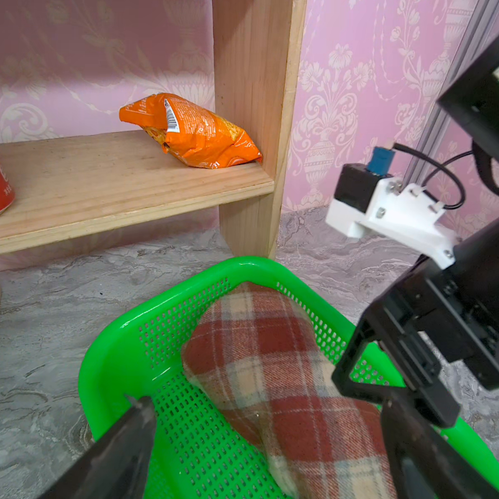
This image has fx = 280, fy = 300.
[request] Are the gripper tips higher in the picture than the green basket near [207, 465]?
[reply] Yes.
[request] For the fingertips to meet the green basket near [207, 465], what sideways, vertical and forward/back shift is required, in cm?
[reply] I can touch the green basket with my fingertips by moving 6.9 centimeters to the left, 25.3 centimeters down and 11.3 centimeters forward.
